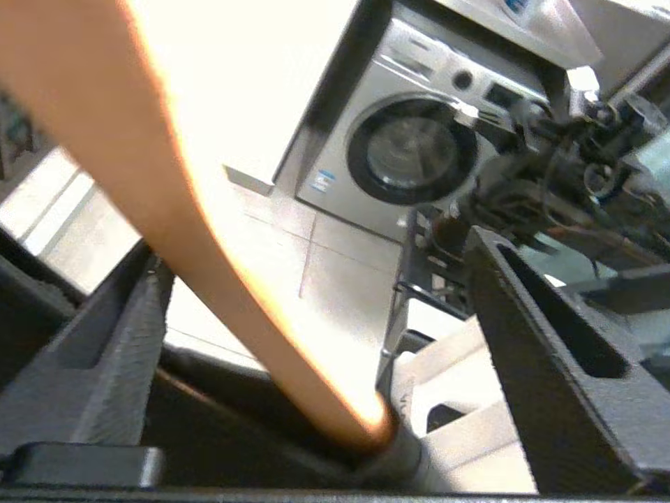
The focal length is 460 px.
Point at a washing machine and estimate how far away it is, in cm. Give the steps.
Position in the image: (402, 156)
Edge pixels: (375, 232), (476, 42)
Size in the image = √((476 - 375)² + (232 - 42)²) = 215 px
Real size ≈ 74.9 cm
Distance = focal length · real size / size in the image = 460 · 74.9 / 215 = 160.3 cm
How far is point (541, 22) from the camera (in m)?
1.37
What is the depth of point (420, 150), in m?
1.49
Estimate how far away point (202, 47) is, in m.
1.42
